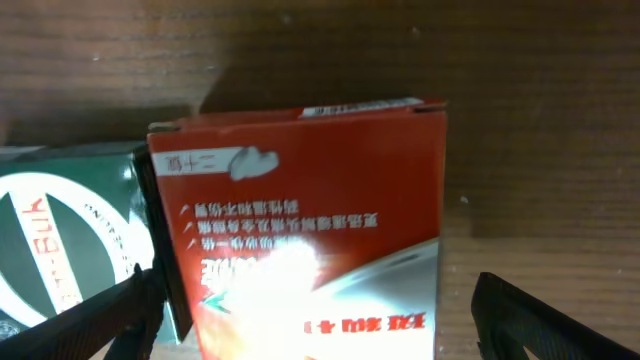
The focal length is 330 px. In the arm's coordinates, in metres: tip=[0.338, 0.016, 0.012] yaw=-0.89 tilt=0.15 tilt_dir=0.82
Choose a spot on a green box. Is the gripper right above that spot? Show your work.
Green box: at (60, 240)
Going straight down, the gripper lands at: (316, 297)
Offset right in the image ≈ -0.073 m
Offset up in the image ≈ 0.017 m
Image right, in the arm's axes = (cos(yaw), sin(yaw)) = (cos(-0.89), sin(-0.89)) = (0.629, -0.777)
Image up, in the arm's axes = (-sin(yaw), cos(yaw)) = (0.777, 0.629)
Move = offset right × image right + offset up × image up = -0.073 × (0.629, -0.777) + 0.017 × (0.777, 0.629) = (-0.033, 0.067) m
Goal = tip + move = (0.338, 0.016) + (-0.033, 0.067) = (0.305, 0.083) m
Length of the move = √((-0.033)² + 0.067²) = 0.075 m
Lined up (within 0.02 m)? 0.075 ≥ 0.02, so no
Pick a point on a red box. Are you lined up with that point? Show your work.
Red box: at (311, 230)
Going straight down, the gripper lands at: (316, 297)
Offset right in the image ≈ 0.000 m
Offset up in the image ≈ 0.025 m
Image right, in the arm's axes = (cos(yaw), sin(yaw)) = (cos(-0.89), sin(-0.89)) = (0.629, -0.777)
Image up, in the arm's axes = (-sin(yaw), cos(yaw)) = (0.777, 0.629)
Move = offset right × image right + offset up × image up = 0.000 × (0.629, -0.777) + 0.025 × (0.777, 0.629) = (0.019, 0.016) m
Goal = tip + move = (0.338, 0.016) + (0.019, 0.016) = (0.357, 0.032) m
Length of the move = √(0.019² + 0.016²) = 0.025 m
Lined up (within 0.02 m)? 0.025 ≥ 0.02, so no
